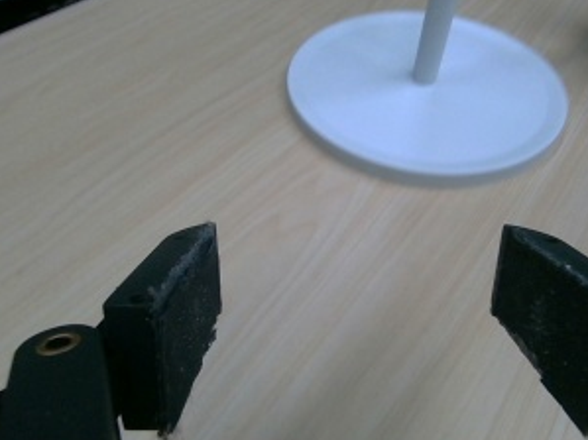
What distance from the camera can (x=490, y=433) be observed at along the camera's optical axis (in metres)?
0.177

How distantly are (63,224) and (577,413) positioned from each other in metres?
0.268

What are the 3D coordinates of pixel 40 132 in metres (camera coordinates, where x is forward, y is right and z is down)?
(0.317, -0.181, -0.063)

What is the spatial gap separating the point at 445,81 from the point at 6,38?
0.390 metres

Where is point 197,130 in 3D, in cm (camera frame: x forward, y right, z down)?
(31.1, -6.8, -6.4)

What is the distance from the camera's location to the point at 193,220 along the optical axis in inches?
10.17

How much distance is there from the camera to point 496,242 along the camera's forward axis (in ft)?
0.782

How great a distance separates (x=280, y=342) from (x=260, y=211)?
0.085 m

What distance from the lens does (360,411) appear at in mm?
186

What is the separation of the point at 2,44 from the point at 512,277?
46.7 centimetres

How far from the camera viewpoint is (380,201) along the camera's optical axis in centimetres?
26.0

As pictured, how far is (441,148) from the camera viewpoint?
273 mm

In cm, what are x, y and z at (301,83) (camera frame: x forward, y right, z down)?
(32.2, 0.6, -10.2)

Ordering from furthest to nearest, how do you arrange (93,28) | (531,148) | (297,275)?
(93,28) > (531,148) > (297,275)

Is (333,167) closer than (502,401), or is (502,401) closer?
(502,401)

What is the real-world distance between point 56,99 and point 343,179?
0.236 m

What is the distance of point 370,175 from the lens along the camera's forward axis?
274 millimetres

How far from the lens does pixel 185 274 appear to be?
0.080m

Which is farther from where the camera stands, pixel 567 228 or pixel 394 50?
pixel 394 50

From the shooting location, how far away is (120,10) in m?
0.433

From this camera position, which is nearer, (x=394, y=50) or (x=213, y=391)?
(x=213, y=391)

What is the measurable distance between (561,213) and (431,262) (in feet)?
0.303

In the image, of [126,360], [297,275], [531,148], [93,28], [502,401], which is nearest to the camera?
[126,360]
